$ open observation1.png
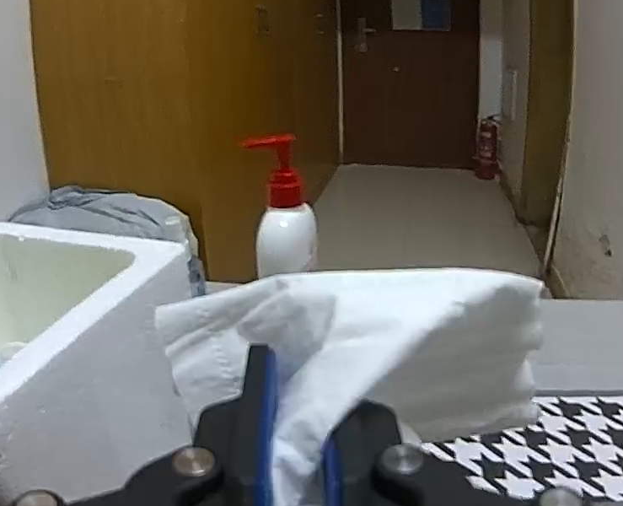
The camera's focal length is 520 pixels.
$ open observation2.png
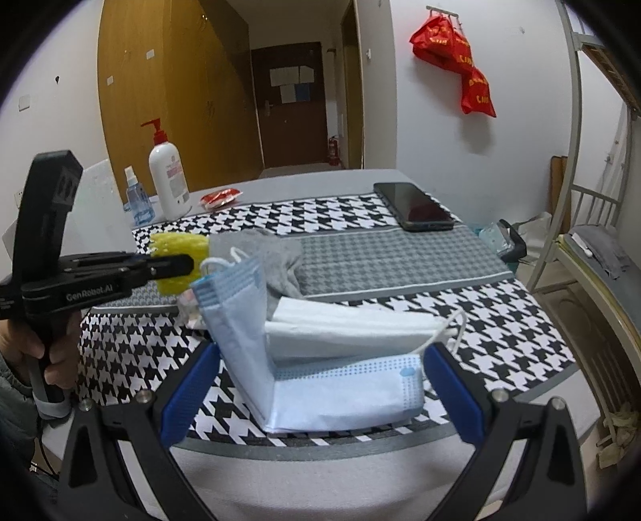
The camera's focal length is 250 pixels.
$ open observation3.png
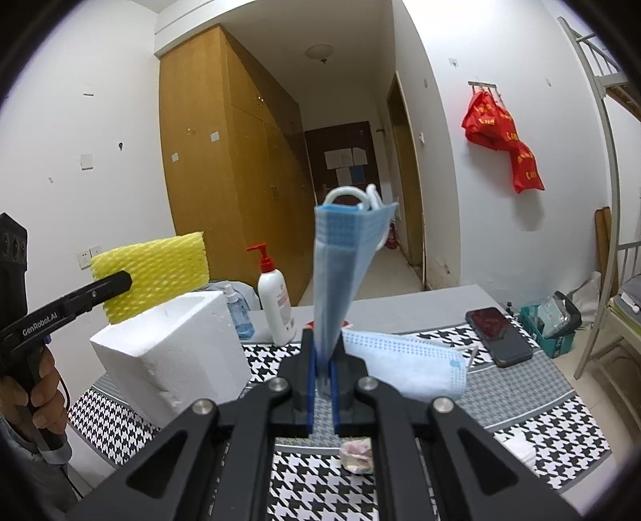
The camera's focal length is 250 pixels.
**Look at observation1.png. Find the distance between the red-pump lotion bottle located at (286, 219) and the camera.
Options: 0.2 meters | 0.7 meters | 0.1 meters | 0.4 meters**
0.4 meters

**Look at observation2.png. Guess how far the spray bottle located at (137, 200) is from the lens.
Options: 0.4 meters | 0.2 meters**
0.4 meters

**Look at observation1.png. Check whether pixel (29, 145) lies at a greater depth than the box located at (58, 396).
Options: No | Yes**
Yes

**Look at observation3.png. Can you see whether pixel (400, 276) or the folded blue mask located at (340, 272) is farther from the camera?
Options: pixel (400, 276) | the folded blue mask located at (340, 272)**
pixel (400, 276)

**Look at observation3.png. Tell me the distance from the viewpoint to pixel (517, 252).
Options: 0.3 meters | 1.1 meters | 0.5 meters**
1.1 meters

